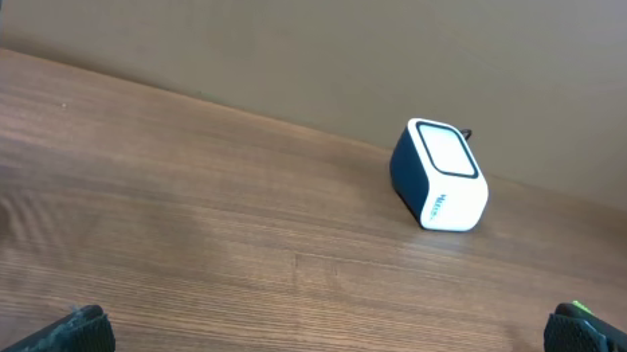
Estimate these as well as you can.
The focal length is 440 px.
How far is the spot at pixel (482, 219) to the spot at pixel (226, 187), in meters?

The distance is about 0.337 meters.

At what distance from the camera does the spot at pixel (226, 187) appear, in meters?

Somewhere near 0.447 meters.

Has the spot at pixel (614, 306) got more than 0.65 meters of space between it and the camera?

nope

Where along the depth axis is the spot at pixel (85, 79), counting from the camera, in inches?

21.4 inches from the camera.

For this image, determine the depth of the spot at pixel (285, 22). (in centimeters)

Roughly 56.0 centimeters from the viewpoint.

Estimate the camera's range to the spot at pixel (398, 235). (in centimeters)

Its depth is about 46.8 centimeters.

